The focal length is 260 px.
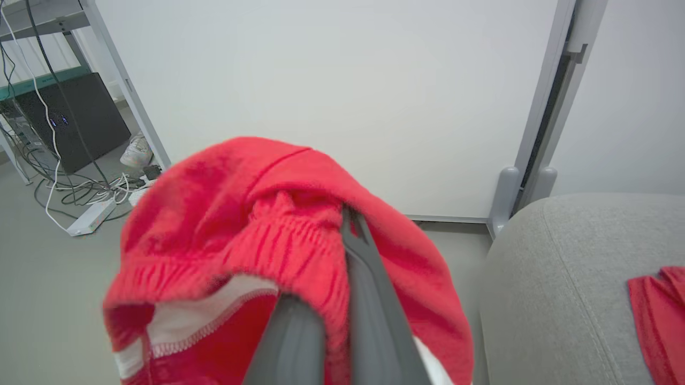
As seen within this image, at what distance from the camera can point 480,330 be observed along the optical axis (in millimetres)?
539

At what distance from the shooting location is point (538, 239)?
32.5 cm

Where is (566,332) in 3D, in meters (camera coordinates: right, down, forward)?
(0.213, 0.135, 0.234)

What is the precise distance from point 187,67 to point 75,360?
0.744 metres

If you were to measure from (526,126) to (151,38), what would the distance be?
34.18 inches

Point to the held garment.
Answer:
[257,213]

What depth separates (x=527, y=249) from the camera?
13.01 inches

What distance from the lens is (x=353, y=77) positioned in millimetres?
556

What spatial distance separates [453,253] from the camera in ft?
2.350

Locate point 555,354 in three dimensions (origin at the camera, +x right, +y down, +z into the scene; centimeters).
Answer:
(20.3, 15.6, 23.4)

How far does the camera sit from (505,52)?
475mm

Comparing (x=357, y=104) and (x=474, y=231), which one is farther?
(x=474, y=231)

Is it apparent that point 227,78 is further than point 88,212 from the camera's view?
No

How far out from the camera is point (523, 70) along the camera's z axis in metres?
0.486

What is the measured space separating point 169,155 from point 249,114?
1.112 feet

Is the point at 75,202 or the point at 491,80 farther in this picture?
the point at 75,202

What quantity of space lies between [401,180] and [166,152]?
2.310ft

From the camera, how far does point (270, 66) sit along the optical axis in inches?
22.75
